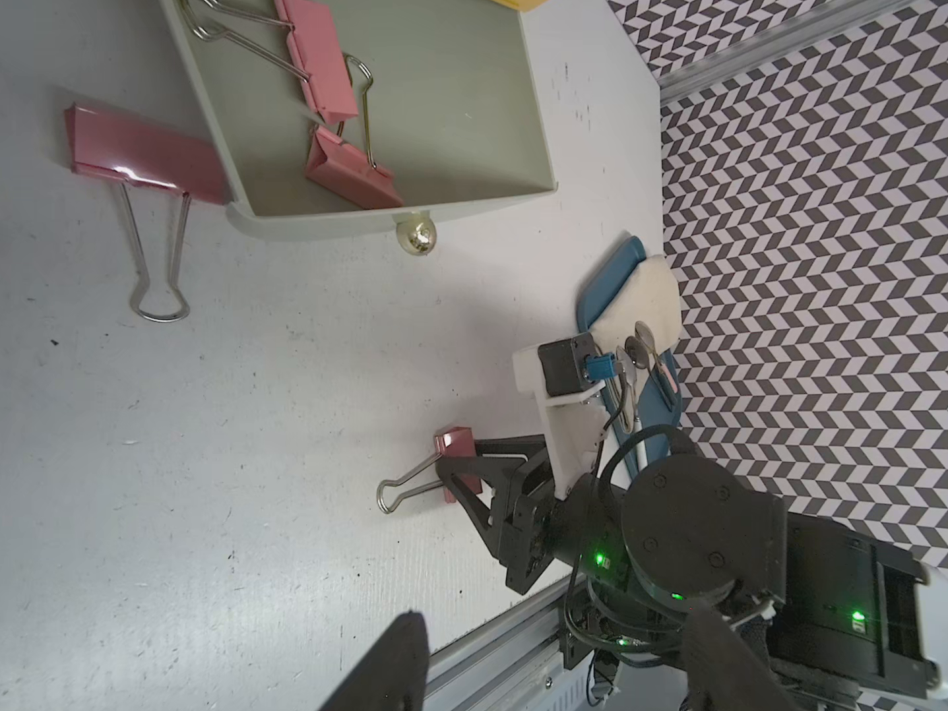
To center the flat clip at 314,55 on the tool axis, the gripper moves 117 millimetres to the left and 122 millimetres up.
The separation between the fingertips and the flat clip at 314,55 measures 278 millimetres.
